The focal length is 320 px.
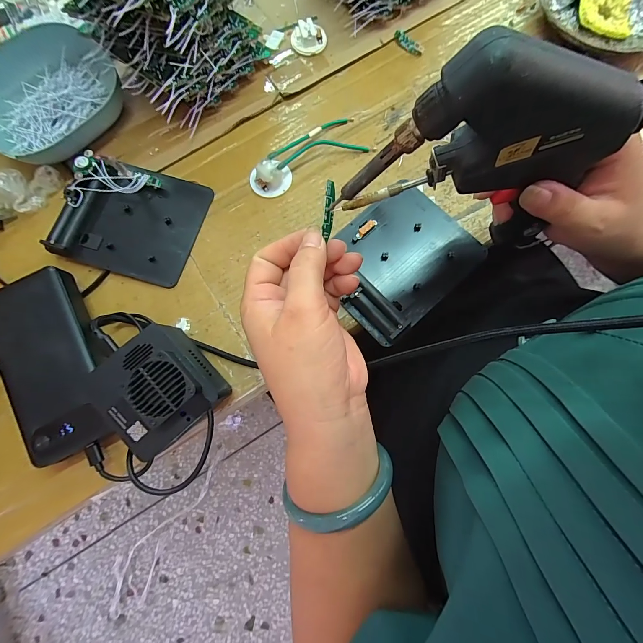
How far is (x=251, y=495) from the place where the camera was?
37.09 inches

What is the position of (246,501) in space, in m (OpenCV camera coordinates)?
(-0.223, 0.537, 0.937)

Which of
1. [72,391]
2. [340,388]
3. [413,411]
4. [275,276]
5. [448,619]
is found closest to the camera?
[448,619]

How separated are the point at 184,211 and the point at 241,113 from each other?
129mm

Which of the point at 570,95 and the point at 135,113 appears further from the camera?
the point at 135,113

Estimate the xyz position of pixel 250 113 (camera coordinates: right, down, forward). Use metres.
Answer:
(-0.078, -0.226, 0.342)

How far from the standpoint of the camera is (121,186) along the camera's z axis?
30.7cm

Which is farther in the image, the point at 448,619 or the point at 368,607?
the point at 368,607

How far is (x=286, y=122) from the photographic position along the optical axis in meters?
0.34

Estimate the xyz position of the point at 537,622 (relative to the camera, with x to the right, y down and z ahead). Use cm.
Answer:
(7.3, 10.2, 10.7)

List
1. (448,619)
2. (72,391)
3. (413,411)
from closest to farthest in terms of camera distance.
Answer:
(448,619) < (72,391) < (413,411)

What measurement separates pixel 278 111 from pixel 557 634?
43.0 centimetres

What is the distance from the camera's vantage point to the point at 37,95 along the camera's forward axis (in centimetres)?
31.9

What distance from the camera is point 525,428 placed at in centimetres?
15.9

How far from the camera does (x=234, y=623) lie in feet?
2.82

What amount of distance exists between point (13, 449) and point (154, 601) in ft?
3.01

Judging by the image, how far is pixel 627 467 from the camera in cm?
13.1

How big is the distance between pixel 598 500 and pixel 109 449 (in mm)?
325

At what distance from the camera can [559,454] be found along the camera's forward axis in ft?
0.47

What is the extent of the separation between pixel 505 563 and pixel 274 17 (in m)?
0.52

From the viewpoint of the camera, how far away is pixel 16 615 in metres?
0.85

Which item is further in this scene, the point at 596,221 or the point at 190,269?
the point at 190,269
